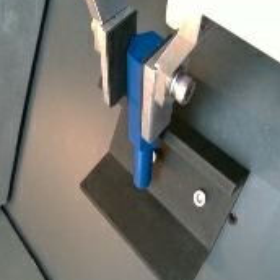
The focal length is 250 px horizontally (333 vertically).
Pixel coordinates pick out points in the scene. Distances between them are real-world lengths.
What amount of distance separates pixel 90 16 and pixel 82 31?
0.051 feet

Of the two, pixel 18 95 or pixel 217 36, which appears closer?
pixel 217 36

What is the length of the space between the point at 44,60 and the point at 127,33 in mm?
216

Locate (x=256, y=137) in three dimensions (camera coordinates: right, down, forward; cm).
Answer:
(8.6, -0.1, 19.4)

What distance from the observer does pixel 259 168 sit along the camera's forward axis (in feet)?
0.633

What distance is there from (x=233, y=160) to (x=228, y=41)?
0.068 metres

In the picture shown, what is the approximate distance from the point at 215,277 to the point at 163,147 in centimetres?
9.4

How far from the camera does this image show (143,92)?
0.133 meters

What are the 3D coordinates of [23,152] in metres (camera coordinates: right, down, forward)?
(-0.167, 0.013, 0.352)

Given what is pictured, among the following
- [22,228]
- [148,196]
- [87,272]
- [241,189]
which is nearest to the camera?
[241,189]

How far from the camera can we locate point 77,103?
0.291 m

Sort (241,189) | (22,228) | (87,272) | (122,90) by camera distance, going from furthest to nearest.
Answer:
1. (22,228)
2. (87,272)
3. (241,189)
4. (122,90)

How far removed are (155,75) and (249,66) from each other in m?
0.107

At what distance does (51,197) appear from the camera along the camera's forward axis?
32.4 cm

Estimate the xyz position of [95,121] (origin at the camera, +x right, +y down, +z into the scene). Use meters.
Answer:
(-0.049, -0.015, 0.277)

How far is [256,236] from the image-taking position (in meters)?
0.195

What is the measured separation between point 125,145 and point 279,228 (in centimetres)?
13.7

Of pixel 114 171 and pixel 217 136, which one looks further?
pixel 114 171

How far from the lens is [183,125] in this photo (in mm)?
205

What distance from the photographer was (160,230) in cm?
21.7

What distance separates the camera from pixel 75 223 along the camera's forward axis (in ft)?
0.989

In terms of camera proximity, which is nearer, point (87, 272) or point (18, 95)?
point (87, 272)

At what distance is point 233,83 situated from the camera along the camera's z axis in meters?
0.201
